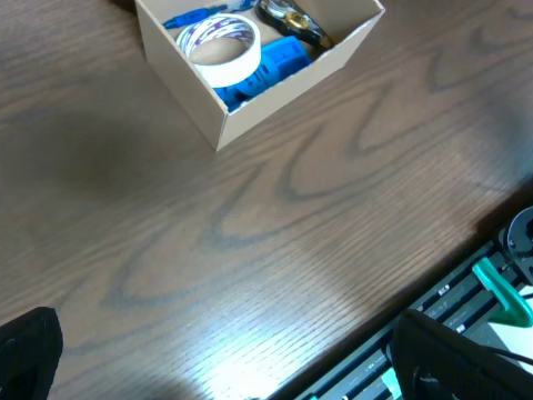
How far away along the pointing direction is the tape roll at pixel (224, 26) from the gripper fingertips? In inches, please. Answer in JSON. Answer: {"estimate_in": 14.8}
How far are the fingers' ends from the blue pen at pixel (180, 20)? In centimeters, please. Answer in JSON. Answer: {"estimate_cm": 35.8}
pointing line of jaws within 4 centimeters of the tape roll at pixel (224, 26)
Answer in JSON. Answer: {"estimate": false}
